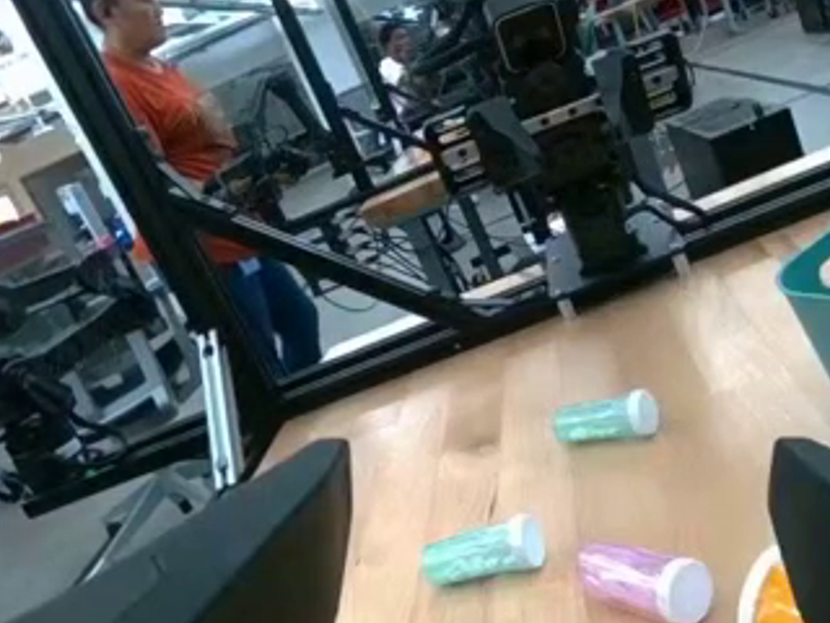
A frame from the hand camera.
[request] Are the jaws located right of the white cap at <688, 582> in this frame? Yes or no?
[reply] no
[request] Would the fingertips undershoot the white cap at <688, 582> if the gripper advanced 400 mm? Yes or no?
[reply] no
